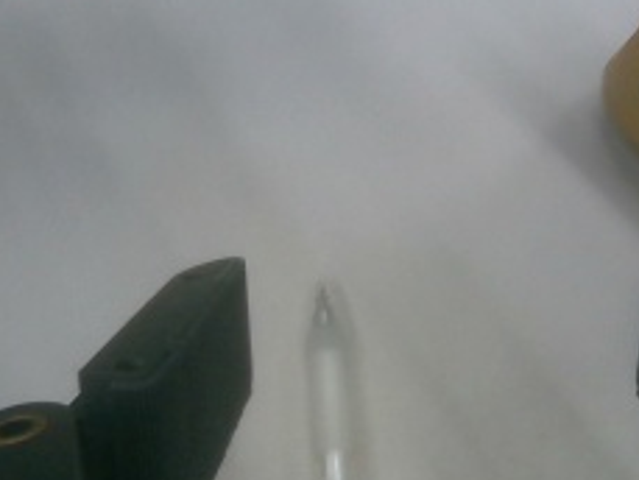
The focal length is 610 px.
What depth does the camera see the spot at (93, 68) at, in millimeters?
The spot at (93, 68) sits about 266 mm away.

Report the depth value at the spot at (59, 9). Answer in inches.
11.3 in.

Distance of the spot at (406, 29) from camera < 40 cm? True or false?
True

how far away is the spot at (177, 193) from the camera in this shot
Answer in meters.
About 0.229 m.

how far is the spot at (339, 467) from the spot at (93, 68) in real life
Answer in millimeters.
Approximately 195 mm.

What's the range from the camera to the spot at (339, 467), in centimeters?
About 16.4 cm.

